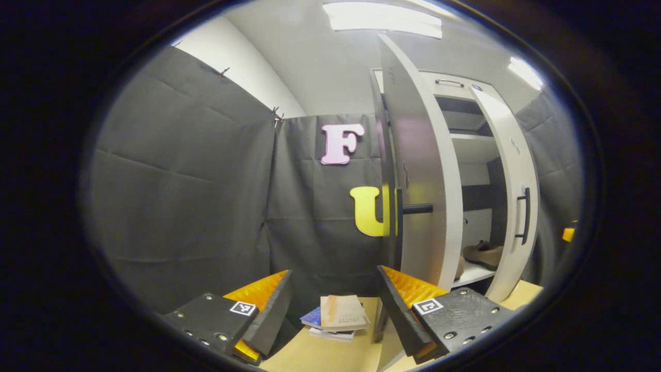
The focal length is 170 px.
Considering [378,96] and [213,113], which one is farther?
[213,113]

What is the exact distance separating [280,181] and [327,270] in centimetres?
69.9

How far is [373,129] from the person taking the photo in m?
1.069

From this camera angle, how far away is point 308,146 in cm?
108.5

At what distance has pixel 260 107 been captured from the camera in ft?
3.329

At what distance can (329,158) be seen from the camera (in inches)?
41.49

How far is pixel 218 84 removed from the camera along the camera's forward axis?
629 millimetres

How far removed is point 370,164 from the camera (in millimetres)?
1010

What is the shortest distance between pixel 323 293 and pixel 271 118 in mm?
1459

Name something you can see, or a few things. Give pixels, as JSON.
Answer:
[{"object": "shoe cabinet", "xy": [467, 150]}, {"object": "bench", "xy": [331, 353]}]

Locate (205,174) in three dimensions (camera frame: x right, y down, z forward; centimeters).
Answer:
(-58.6, -6.9, 60.6)

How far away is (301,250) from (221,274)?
496mm

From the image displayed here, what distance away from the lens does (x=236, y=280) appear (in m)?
0.615

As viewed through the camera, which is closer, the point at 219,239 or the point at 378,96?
the point at 378,96

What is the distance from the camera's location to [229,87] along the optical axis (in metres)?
0.712

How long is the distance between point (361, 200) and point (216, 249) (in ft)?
2.710

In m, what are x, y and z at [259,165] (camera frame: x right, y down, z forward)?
(-0.455, -0.161, 0.975)
